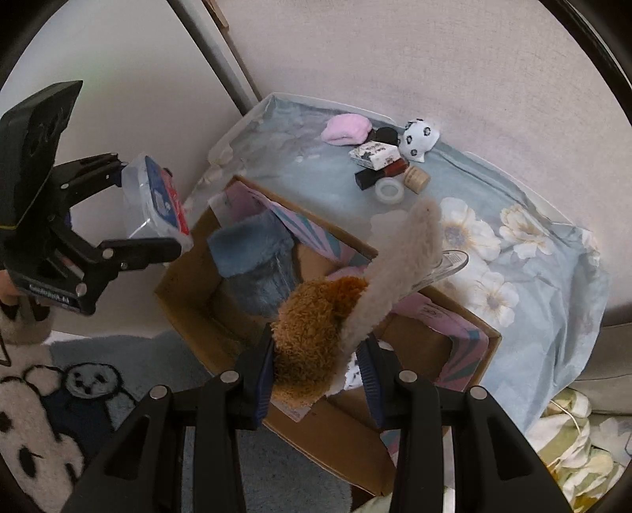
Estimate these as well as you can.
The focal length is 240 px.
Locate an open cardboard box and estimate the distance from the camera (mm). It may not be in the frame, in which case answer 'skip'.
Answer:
(221, 315), 301 mm
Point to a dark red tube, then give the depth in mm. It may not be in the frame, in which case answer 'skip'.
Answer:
(388, 171), 309 mm
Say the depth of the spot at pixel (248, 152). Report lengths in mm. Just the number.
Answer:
382
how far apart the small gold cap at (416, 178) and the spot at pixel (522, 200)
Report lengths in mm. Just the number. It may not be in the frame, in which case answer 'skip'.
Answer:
170
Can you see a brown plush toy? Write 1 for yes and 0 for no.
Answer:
1
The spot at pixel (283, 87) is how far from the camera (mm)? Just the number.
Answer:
365
